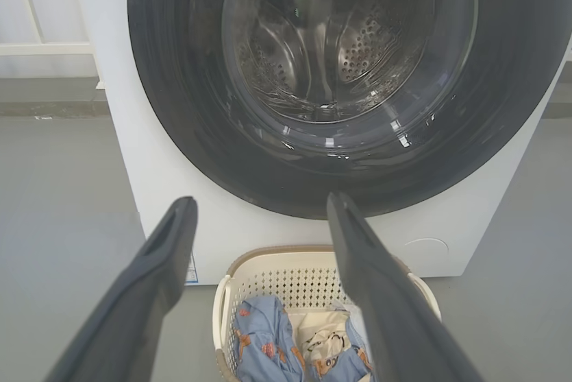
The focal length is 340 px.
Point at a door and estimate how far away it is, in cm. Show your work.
Pixel: (176, 84)
Edges: (135, 62), (560, 62)
Span in pixels = 560 - 135 = 425 px
Real span ≈ 46.2 cm
Depth = focal length * real span / span in pixels = 340 * 46.2 / 425 = 37.0 cm
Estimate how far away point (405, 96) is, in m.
0.465
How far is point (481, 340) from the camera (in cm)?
54.0
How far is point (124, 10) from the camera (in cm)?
37.0
